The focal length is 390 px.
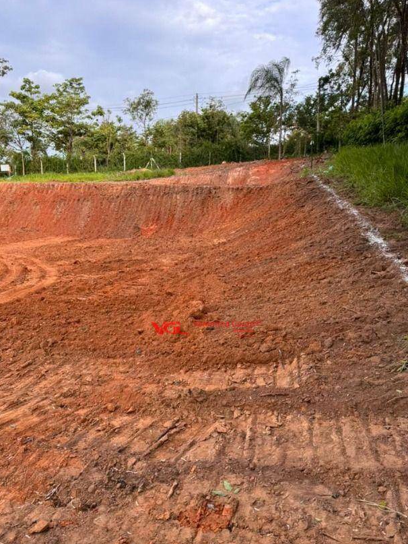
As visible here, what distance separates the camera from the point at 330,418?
264 centimetres

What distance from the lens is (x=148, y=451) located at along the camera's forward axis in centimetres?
244

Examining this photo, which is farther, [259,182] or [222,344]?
[259,182]

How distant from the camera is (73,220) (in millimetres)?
12948

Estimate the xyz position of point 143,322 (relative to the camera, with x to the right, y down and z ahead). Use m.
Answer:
(-0.74, 0.62, 4.65)

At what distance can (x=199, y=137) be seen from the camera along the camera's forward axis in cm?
2846

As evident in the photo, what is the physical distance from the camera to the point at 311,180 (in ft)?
35.5

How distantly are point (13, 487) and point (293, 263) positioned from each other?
4.85m

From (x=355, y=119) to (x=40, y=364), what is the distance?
16379mm

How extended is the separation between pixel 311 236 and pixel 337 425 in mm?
4863

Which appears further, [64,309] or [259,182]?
[259,182]

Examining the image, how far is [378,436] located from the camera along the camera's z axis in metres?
2.41

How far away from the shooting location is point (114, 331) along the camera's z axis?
4.42 metres

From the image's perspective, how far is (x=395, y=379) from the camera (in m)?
2.90

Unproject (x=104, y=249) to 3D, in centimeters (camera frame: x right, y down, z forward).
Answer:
(-249, -54, 963)

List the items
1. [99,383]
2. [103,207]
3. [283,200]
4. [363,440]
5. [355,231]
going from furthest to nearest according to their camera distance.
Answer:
[103,207], [283,200], [355,231], [99,383], [363,440]

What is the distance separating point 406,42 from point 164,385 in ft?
47.0

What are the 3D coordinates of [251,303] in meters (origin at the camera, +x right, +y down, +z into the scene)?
(0.60, 0.41, 4.97)

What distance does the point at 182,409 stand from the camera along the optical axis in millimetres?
2933

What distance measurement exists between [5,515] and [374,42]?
2171 cm

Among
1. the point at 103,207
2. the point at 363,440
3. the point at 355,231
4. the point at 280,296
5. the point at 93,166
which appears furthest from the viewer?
the point at 93,166

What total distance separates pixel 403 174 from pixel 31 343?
6442 mm

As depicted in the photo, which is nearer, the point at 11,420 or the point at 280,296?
the point at 11,420
